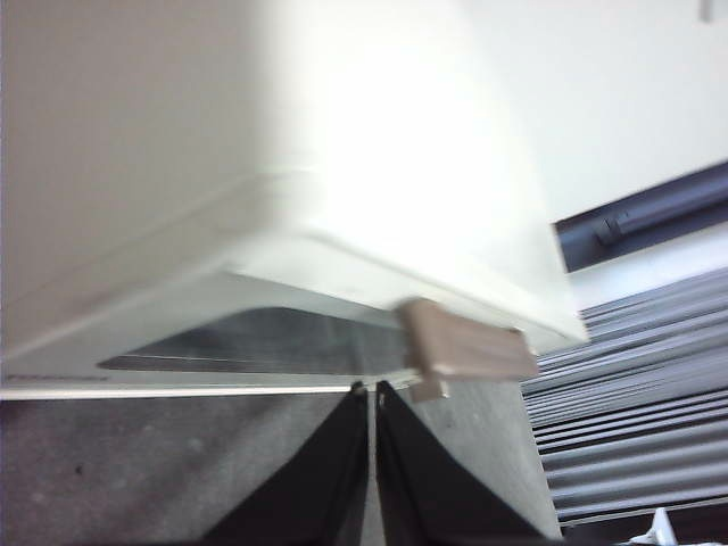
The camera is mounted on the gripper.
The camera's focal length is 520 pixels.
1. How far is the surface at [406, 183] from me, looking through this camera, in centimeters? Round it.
about 16 cm
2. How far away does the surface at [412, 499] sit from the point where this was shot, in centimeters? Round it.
about 7 cm
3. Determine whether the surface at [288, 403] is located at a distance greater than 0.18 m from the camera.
yes
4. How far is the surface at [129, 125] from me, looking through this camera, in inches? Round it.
about 5 in
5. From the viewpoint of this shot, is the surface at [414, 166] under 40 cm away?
yes
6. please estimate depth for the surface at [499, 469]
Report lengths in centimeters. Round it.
about 74 cm
